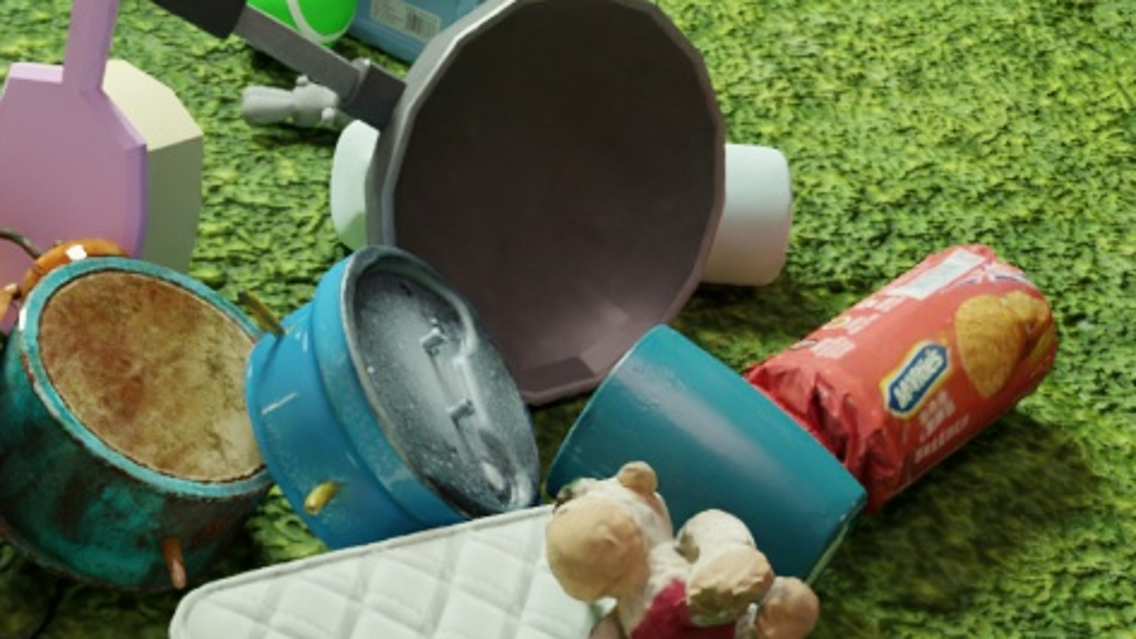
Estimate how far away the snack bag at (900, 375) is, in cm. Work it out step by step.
Edges: (816, 438), (1028, 277)
Physical size parallel to the image plane ≈ 11.3 cm
Size in the image = sqrt((1028 - 816)^2 + (438 - 277)^2) = 266 px
Focal length ≈ 2200 px
Depth = focal length * physical size / size in the image = 2200 * 11.3 / 266 = 93.5 cm
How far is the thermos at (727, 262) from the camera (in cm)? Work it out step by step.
Edges: (328, 192), (792, 219)
Physical size parallel to the image plane ≈ 21.4 cm
Size in the image = sqrt((792 - 328)^2 + (219 - 192)^2) = 465 px
Depth = focal length * physical size / size in the image = 2200 * 21.4 / 465 = 101.2 cm
